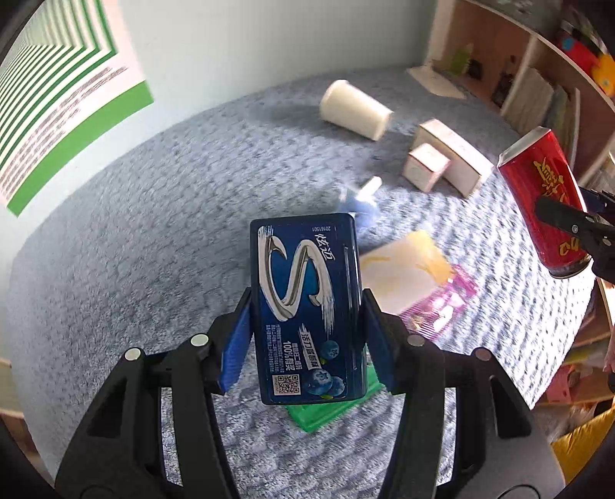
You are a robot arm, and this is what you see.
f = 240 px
How wide is the dark blue gum box near (306, 278) where the fingers would close on it?
About 0.048 meters.
Guess how far the patterned fabric near (142, 257) is from the lens.
About 0.244 meters.
What depth would a depth sensor at the camera report for the white paper cup near (349, 108)?
About 0.284 meters.
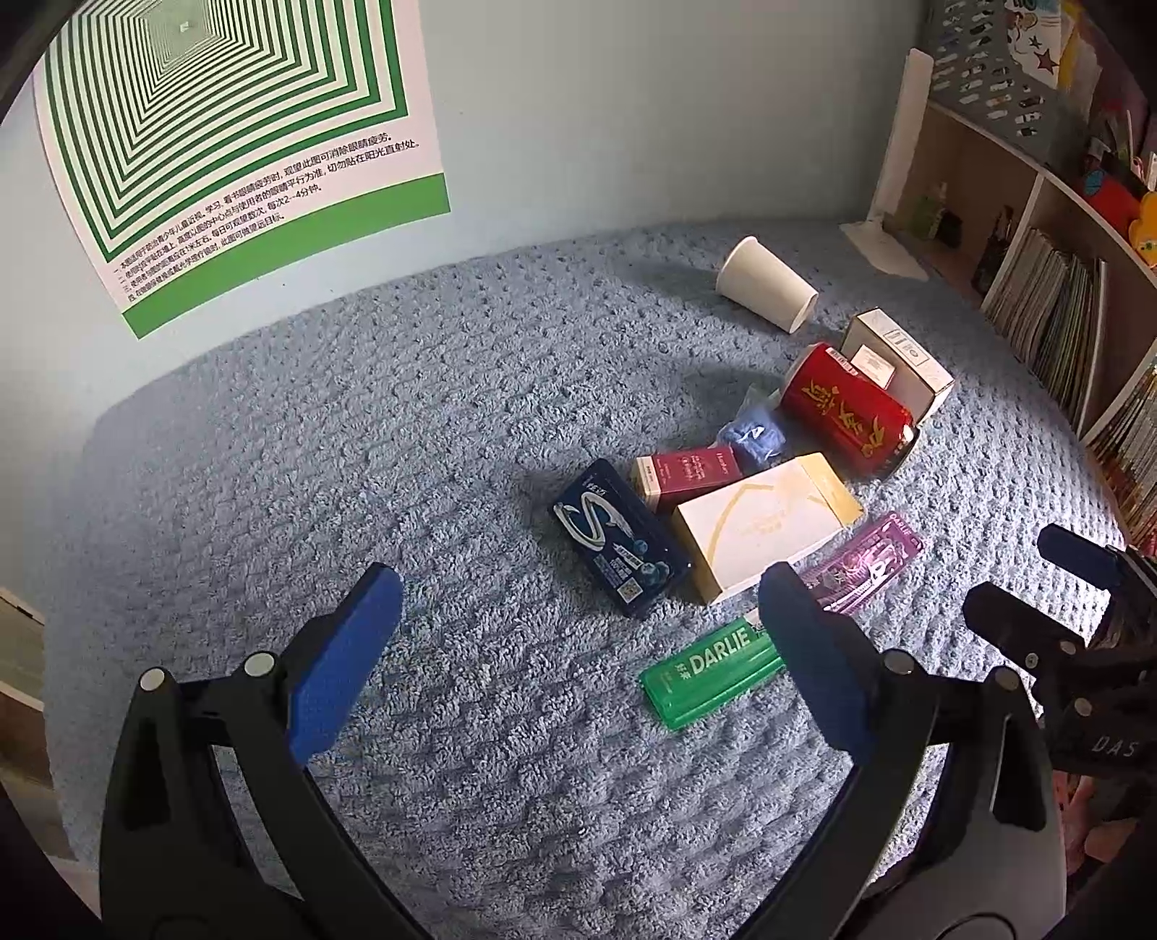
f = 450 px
Guess how far the dark blue gum box near (636, 562) is from the lens.
About 0.249 meters.
What depth would a depth sensor at the camera report for the white paper cup near (753, 275)?
About 0.378 meters.
